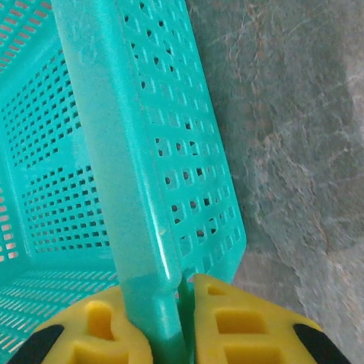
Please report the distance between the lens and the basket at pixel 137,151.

Roughly 6.6 cm from the viewpoint.

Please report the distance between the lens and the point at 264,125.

Roughly 14.6 cm from the viewpoint.

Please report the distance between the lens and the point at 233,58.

Roughly 15.1 cm from the viewpoint.

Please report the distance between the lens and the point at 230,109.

Roughly 15.7 cm from the viewpoint.

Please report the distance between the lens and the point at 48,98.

Roughly 26.5 cm from the viewpoint.

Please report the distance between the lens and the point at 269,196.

Roughly 15.1 cm from the viewpoint.

